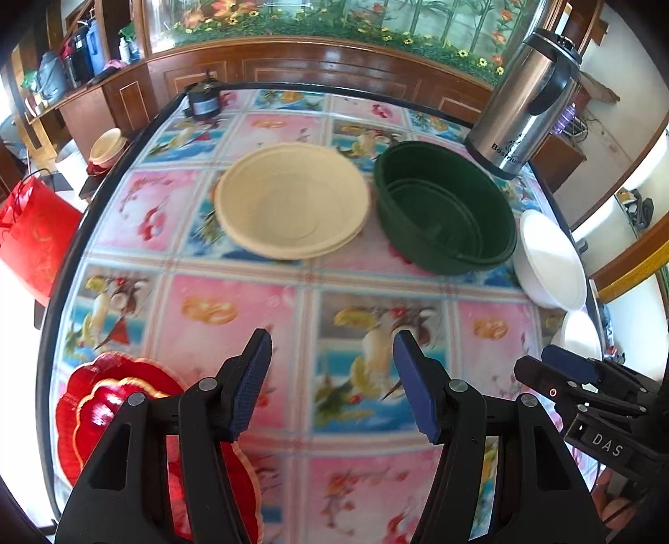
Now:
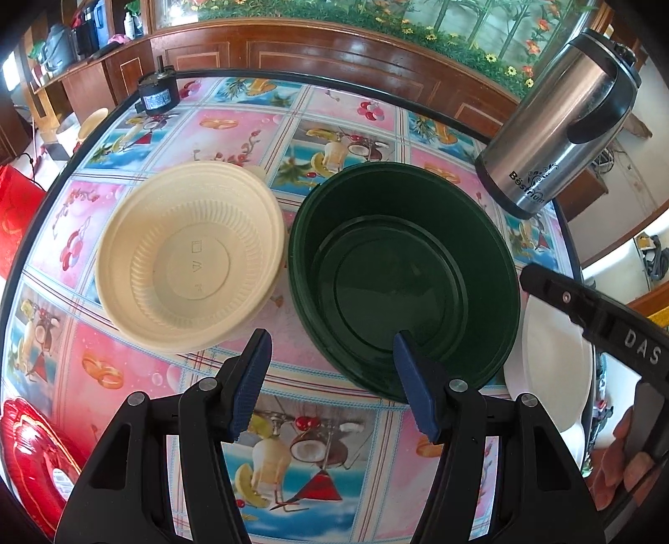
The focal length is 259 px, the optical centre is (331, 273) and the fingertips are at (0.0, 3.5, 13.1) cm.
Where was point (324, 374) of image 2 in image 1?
[401, 277]
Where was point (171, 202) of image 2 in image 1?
[271, 170]
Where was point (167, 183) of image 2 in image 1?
[263, 157]
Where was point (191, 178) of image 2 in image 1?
[282, 153]
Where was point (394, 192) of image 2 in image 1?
[419, 161]
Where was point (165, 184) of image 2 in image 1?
[262, 157]
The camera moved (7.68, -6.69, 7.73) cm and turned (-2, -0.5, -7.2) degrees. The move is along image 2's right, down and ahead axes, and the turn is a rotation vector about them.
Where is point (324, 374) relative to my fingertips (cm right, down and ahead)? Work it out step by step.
Match in image 1: (401, 277)
Lens distortion: small
Corrected for the turn = (401, 277) rotated by (2, 0.5, 7.2) degrees = (403, 277)
Disparity in y = 277 - 374 = -97 px
Pixels from centre = 277 - 273 = 4 px
Depth = (focal length * move down - pixels from centre * move ahead) / disparity = (259 * (-6.69) - 4 * 7.73) / (-97) = (-1732.71 - 30.92) / (-97) = -1763.63 / (-97) = 18.2 cm
Right of the camera ~ -0.5 cm
Down from the camera ~ 7.4 cm
From the fingertips = (right, down, depth) - fingertips = (-0.5, 7.4, 18.2) - (0.0, 3.5, 13.1) = (-0.5, 3.9, 5.1) cm
Would the fingertips close on that exact spot? no
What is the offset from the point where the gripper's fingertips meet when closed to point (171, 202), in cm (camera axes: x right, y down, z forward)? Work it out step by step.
Match in image 1: (271, 170)
Lens distortion: too large to triangulate
Depth ~ 17.4 cm
Right of the camera ~ -13.0 cm
Down from the camera ~ -5.8 cm
From the fingertips = (right, down, depth) - fingertips = (-13.0, -5.8, 17.4) - (0.0, 3.5, 13.1) = (-13.0, -9.3, 4.3) cm
Would the fingertips close on that exact spot? no
